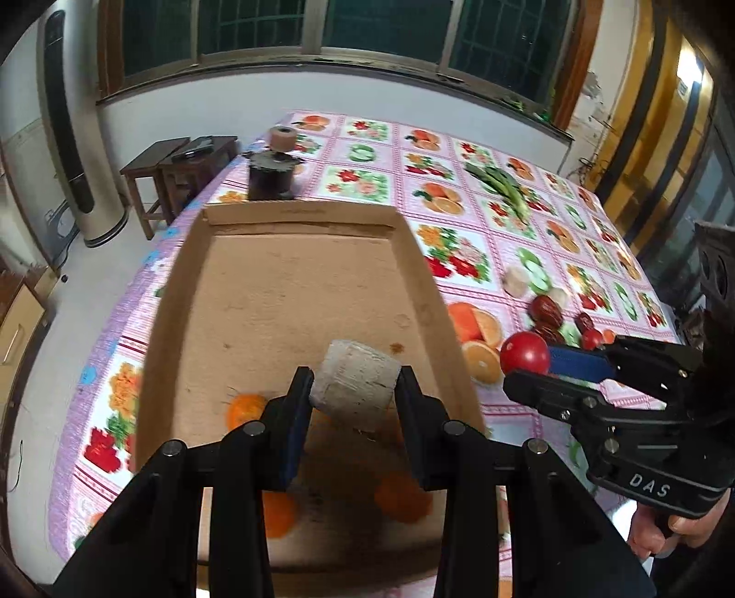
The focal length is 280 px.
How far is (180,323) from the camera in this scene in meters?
0.189

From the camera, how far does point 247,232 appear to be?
0.270 m

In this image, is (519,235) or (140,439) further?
(519,235)

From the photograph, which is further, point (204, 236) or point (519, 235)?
point (519, 235)

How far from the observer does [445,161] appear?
0.490 m

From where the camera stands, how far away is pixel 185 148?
1.043 m

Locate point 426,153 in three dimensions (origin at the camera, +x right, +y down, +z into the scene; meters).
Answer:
(0.145, -0.294, 0.498)

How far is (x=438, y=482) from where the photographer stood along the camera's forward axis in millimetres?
64

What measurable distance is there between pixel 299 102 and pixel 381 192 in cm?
110.4

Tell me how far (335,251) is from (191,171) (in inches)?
44.56

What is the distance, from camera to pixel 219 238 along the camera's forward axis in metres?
0.263

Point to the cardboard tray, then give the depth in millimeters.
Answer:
(294, 276), 247 millimeters

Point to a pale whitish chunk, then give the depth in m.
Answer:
(356,389), 0.098 m

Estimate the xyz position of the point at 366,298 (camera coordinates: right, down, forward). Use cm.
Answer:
(1.1, -0.3, 24.4)

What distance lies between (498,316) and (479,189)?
0.287 m

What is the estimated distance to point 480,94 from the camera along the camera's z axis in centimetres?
95.1

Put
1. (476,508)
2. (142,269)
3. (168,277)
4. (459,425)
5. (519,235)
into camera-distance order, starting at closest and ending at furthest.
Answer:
(476,508) < (459,425) < (168,277) < (142,269) < (519,235)

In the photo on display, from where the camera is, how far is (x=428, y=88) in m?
0.983

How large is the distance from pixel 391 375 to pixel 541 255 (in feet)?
1.183
